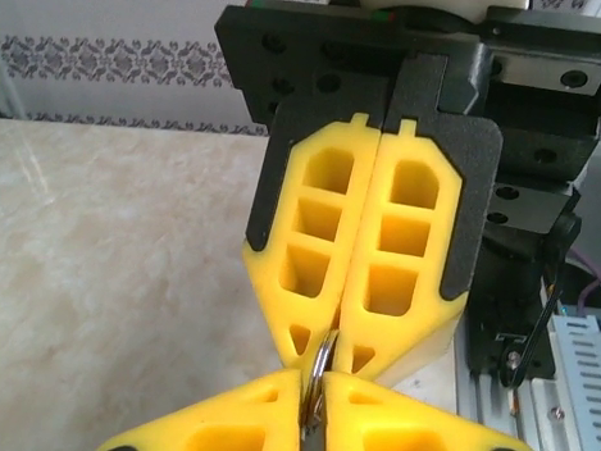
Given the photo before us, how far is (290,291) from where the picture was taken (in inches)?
4.62

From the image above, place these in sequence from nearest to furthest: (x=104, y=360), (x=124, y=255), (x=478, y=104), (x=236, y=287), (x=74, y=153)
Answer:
1. (x=478, y=104)
2. (x=104, y=360)
3. (x=236, y=287)
4. (x=124, y=255)
5. (x=74, y=153)

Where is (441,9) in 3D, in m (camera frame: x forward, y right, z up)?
(0.127, 0.036, 0.056)

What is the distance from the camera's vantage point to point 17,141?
74.4 cm

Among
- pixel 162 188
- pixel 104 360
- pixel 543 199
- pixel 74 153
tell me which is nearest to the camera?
pixel 543 199

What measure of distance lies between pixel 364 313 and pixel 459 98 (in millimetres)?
52

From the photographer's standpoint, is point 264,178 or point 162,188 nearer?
point 264,178

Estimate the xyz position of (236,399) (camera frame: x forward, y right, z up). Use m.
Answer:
(0.080, -0.010, -0.027)

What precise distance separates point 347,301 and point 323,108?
4.6cm

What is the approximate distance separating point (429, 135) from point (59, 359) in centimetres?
44.6

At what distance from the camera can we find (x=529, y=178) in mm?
145

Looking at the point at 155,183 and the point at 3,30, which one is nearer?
the point at 155,183

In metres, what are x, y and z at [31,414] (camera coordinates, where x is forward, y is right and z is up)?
(0.417, -0.220, -0.154)

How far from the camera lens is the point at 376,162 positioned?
112mm

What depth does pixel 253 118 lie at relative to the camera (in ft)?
0.53

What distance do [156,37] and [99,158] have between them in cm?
19.7

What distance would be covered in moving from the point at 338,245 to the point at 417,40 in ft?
0.17

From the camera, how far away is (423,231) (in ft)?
0.36

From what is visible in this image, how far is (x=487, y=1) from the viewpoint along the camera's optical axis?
0.12 meters

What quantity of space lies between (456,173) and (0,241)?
1.982 ft

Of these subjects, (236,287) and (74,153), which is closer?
(236,287)

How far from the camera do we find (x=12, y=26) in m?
0.77

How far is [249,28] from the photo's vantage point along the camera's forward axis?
0.416 feet
